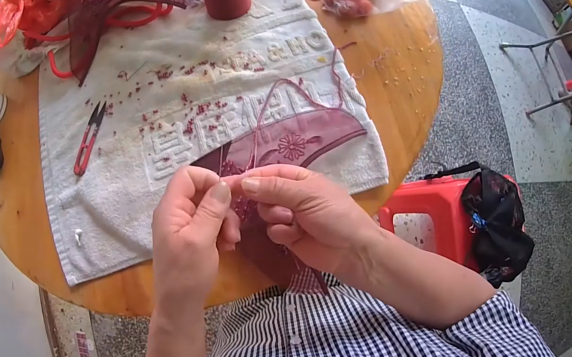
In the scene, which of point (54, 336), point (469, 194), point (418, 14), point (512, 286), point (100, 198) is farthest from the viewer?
point (512, 286)

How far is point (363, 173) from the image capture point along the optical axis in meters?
0.318

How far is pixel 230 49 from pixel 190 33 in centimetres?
6.8

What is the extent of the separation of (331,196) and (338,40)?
0.836 ft

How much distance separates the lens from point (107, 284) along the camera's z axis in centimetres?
29.1

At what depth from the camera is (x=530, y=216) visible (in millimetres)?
1051

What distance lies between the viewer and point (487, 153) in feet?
3.604

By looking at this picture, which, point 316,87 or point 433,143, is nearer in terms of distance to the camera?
point 316,87

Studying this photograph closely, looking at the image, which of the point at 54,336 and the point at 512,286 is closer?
the point at 54,336

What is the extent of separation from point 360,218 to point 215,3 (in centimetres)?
32.4

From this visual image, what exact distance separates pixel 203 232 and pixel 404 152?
0.256 meters

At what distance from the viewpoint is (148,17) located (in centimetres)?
34.6

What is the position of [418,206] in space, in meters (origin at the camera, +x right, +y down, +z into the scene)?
(0.368, 0.070, 0.747)

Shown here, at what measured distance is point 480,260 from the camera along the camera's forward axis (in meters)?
0.532

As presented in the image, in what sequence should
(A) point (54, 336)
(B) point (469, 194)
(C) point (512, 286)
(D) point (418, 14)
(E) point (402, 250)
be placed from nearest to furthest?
1. (E) point (402, 250)
2. (D) point (418, 14)
3. (B) point (469, 194)
4. (A) point (54, 336)
5. (C) point (512, 286)

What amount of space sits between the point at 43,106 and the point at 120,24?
0.578 ft

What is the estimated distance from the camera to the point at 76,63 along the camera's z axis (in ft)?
1.064

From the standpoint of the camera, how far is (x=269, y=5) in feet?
1.180

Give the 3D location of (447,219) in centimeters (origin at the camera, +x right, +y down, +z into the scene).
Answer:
(38.6, 8.7, 61.2)

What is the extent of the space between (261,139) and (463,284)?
26.5 centimetres

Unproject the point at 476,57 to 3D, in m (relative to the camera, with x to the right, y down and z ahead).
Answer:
(1.016, -0.678, 1.213)

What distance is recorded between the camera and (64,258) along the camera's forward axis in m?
0.292

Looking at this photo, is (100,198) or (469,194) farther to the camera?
(469,194)
